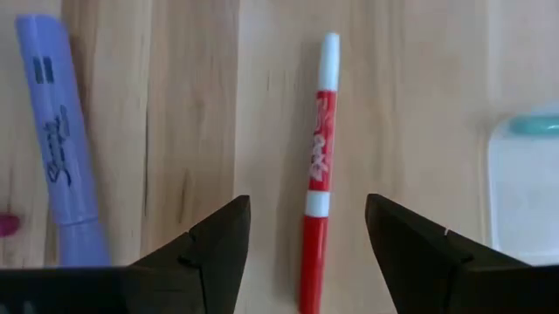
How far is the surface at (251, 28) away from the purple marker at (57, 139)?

About 0.102 meters.

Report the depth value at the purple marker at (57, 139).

About 0.120 meters.

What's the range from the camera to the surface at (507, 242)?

About 0.145 meters.

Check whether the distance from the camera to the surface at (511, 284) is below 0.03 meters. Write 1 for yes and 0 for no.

0

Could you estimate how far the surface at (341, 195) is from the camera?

About 0.141 meters.

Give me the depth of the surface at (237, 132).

About 0.140 meters.

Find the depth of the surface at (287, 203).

About 0.139 meters.

